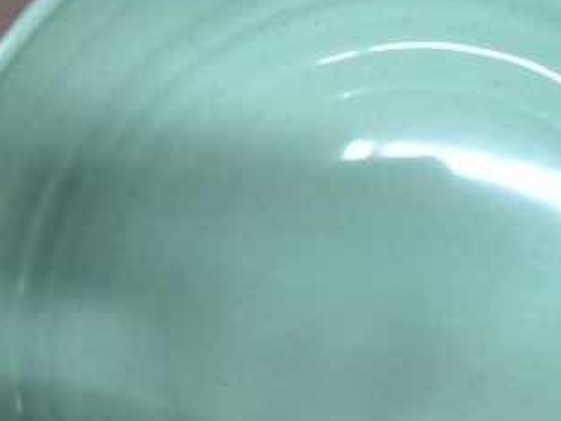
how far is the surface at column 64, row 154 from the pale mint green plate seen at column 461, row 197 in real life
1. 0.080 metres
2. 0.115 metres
1. 0.080 metres
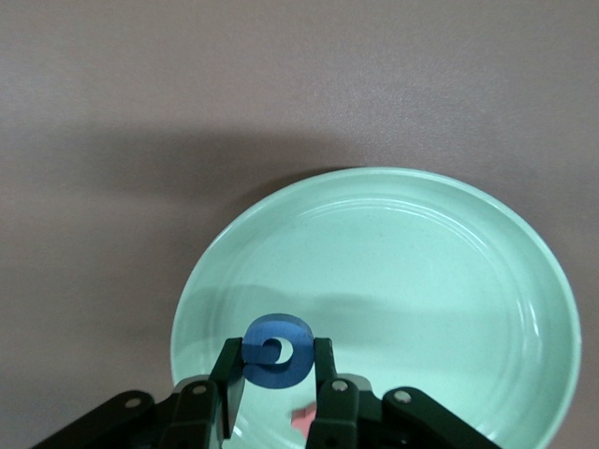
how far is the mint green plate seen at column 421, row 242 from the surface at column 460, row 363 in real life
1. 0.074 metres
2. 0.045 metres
1. 0.074 metres
